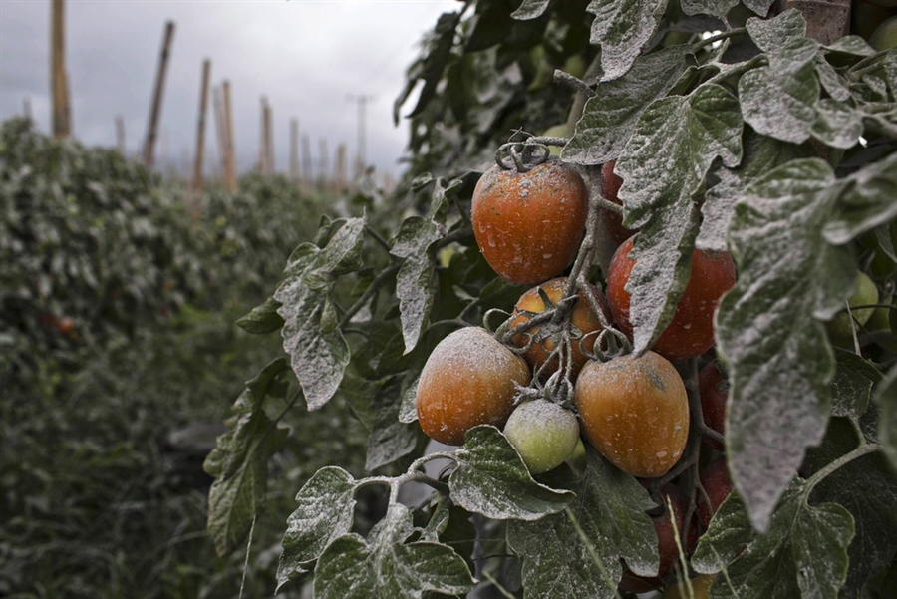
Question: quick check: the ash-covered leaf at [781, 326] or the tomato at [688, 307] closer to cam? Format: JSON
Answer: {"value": "ash-covered leaf"}

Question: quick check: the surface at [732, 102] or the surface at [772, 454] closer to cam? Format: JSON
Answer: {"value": "surface at [772, 454]"}

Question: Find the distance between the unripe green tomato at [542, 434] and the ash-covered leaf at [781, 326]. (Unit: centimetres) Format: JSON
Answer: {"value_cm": 15.9}

